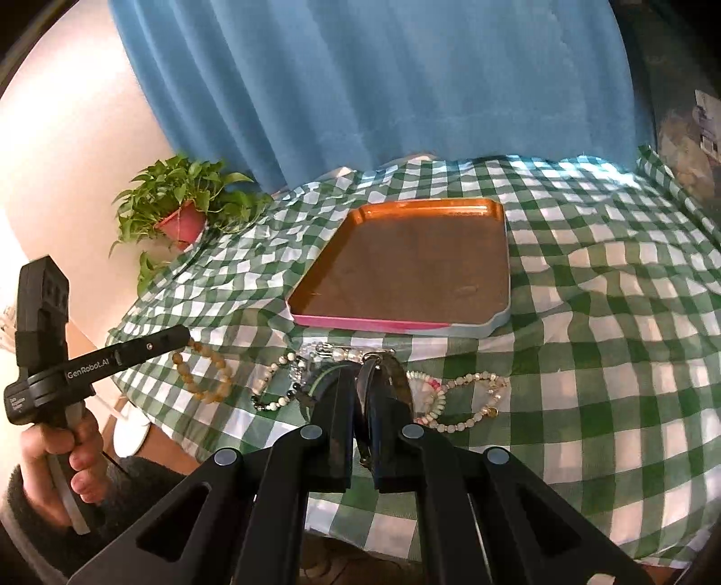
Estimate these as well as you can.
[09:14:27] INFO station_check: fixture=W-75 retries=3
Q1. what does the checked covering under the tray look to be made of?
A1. Fabric

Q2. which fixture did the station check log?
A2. W-75

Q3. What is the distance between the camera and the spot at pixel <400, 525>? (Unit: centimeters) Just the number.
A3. 14.1

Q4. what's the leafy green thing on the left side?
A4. It's a potted plant with trailing leaves.

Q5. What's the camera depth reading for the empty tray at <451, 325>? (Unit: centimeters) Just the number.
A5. 22.7

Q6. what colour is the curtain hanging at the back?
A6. Blue

